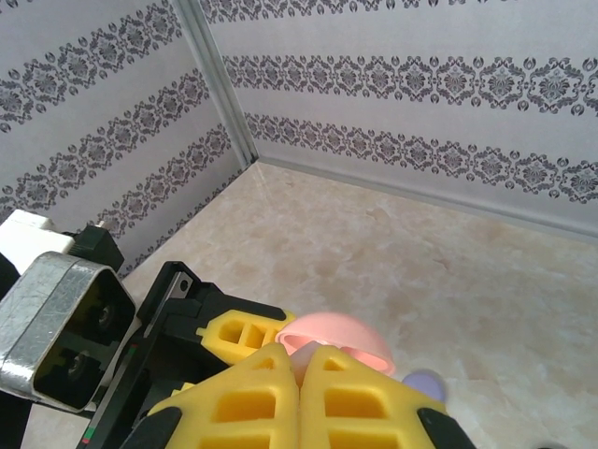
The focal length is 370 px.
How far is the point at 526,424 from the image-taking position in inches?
14.95

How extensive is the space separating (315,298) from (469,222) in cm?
27.8

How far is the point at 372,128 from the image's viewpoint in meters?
0.664

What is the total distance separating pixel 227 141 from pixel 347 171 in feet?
1.039

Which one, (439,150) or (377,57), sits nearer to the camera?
(377,57)

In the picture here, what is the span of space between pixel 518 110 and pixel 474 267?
0.223 m

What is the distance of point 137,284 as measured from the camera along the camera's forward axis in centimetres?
69.4

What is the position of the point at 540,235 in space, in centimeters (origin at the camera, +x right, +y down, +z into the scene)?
(35.6, 1.0, 53.8)

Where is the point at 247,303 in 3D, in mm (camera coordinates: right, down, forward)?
(-24, 35, 171)

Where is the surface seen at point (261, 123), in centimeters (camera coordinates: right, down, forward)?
(-8.9, -24.4, 85.8)

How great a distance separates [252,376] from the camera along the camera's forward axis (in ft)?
0.246

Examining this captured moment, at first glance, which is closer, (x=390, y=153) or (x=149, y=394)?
(x=149, y=394)

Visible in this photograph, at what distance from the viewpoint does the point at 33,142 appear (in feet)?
1.965

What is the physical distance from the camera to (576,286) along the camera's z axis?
0.470m

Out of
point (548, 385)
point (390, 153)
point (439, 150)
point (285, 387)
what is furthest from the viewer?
point (390, 153)

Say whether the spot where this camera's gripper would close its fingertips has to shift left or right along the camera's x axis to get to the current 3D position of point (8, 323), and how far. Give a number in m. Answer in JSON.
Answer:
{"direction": "left", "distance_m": 0.084}

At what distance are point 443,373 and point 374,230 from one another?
0.264 m

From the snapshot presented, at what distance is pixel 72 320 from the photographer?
0.361ft

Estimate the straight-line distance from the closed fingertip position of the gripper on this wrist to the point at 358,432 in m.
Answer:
0.037

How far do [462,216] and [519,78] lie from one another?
8.79 inches

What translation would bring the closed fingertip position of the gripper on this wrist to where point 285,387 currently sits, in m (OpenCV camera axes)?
(-0.003, -0.005, -0.023)

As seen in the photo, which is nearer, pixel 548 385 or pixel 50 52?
pixel 548 385

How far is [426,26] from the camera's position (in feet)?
1.604

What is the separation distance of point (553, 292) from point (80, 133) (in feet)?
2.569

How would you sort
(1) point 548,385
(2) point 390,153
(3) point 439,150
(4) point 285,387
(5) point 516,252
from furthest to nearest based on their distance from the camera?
(2) point 390,153 > (3) point 439,150 > (5) point 516,252 > (1) point 548,385 > (4) point 285,387

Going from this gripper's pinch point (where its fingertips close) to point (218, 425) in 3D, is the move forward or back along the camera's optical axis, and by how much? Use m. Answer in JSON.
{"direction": "back", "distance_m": 0.034}

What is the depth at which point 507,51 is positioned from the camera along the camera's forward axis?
1.476 feet
